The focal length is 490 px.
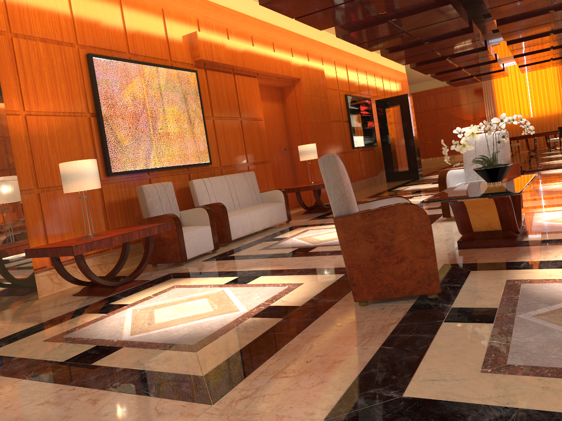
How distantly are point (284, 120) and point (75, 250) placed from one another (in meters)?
7.05

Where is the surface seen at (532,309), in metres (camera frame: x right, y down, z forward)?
(1.31, 0.61, 2.52)

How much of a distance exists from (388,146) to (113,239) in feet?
37.0

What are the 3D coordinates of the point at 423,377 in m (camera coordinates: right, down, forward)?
(0.57, 0.75, 1.96)

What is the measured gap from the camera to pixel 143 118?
633 centimetres

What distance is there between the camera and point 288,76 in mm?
9884

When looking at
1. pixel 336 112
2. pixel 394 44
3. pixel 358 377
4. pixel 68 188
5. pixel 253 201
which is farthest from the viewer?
pixel 336 112

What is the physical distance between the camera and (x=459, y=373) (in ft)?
6.39

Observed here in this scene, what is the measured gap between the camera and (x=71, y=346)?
10.2ft

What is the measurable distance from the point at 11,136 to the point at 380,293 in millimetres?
3937

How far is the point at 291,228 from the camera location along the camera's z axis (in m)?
7.30

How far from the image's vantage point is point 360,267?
9.66 feet

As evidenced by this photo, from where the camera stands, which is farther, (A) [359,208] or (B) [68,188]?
(B) [68,188]

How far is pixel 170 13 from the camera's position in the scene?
7099 mm

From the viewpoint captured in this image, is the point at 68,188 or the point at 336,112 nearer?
the point at 68,188

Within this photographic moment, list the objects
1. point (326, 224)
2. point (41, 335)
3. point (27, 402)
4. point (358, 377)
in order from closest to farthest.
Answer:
point (358, 377), point (27, 402), point (41, 335), point (326, 224)

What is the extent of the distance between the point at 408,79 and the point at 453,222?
62.0ft

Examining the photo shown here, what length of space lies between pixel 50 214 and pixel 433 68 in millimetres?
13170

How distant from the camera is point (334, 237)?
5.82m

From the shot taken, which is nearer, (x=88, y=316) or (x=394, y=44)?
(x=88, y=316)

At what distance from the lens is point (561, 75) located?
22013 millimetres

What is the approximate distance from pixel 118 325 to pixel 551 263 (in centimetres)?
302

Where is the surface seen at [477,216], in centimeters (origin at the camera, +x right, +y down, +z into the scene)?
(166, 22, 412)
